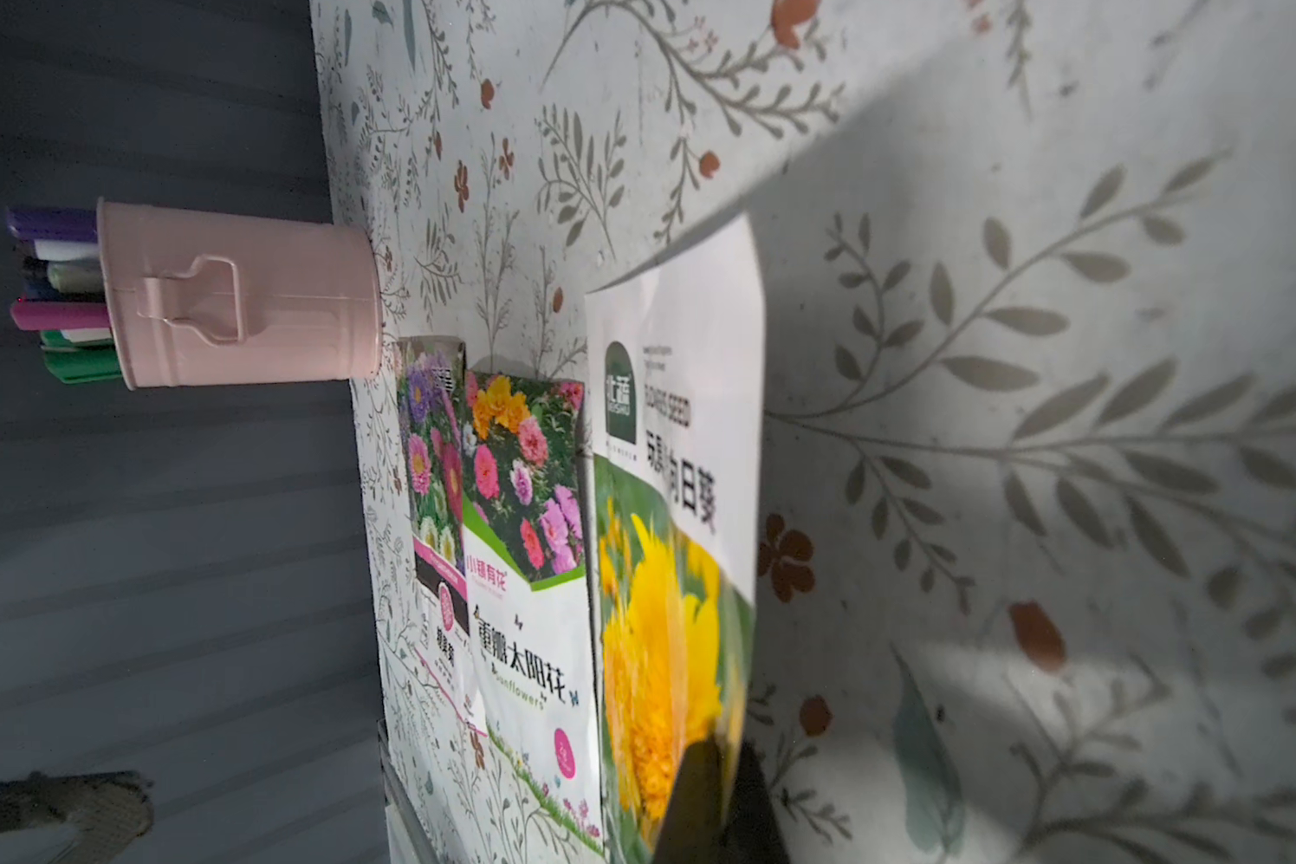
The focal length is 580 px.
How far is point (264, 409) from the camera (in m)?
0.461
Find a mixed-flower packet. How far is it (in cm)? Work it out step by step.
Location: (523, 522)
Edges: (519, 378), (539, 800)
Apparent size = √((539 − 519)² + (800 − 378)²) = 422 px
True size ≈ 15.3 cm
Distance from the camera = focal length × true size / apparent size = 580 × 15.3 / 422 = 21.0 cm
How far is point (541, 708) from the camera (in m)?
0.215
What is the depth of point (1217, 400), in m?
0.064
